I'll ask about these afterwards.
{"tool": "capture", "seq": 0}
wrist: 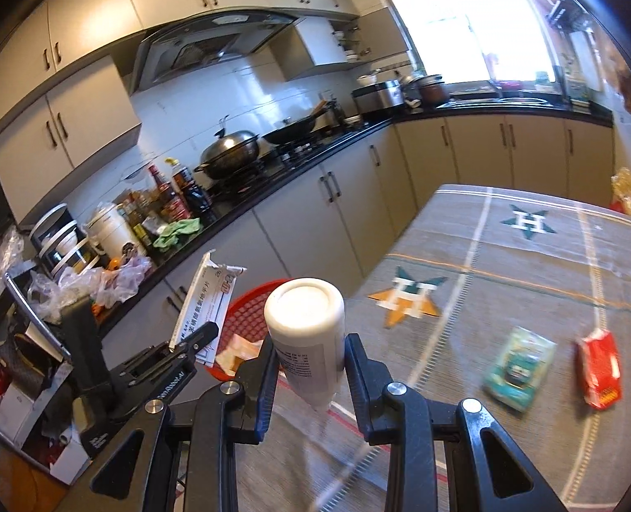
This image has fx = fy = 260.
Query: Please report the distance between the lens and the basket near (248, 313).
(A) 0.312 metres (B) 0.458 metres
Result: B
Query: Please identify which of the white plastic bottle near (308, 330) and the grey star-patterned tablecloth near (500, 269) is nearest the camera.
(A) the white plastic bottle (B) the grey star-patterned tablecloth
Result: A
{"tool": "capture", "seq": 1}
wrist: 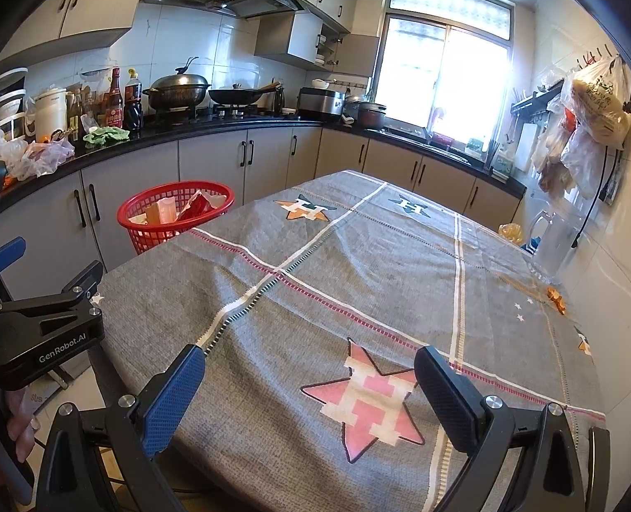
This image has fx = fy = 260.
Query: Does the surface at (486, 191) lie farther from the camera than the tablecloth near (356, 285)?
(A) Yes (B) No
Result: A
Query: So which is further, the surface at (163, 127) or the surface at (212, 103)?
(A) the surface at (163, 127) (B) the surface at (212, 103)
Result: B
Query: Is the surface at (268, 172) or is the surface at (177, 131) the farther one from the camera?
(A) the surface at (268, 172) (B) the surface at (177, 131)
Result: A
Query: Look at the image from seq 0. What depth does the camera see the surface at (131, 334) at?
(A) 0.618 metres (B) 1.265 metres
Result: A
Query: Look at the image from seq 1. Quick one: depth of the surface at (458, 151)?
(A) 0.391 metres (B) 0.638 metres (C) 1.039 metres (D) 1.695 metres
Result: D
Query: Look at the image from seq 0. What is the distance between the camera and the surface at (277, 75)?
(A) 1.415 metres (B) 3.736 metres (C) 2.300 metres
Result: A
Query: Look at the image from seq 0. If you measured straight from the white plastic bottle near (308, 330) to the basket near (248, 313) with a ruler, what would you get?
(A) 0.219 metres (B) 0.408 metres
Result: B
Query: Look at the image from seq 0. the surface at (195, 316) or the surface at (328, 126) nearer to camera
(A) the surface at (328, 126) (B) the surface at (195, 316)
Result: B
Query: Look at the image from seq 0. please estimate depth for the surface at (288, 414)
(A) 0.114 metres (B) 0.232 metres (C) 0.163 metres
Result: B
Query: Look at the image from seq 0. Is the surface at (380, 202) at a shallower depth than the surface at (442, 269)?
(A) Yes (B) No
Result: B
